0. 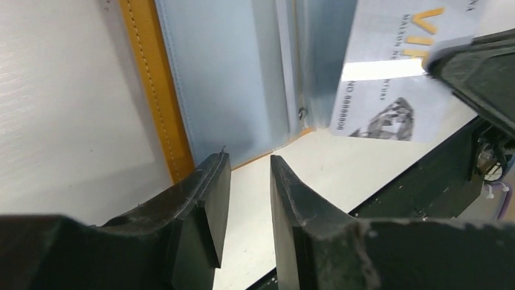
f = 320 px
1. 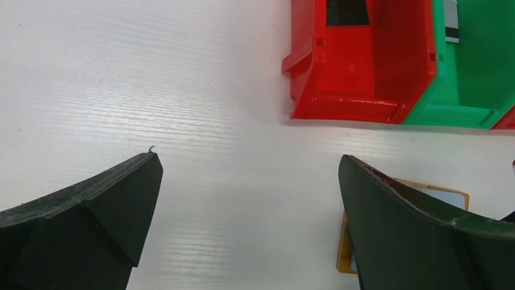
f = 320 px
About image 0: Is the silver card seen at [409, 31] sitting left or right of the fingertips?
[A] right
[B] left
A
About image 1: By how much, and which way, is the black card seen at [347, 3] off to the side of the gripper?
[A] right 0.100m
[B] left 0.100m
A
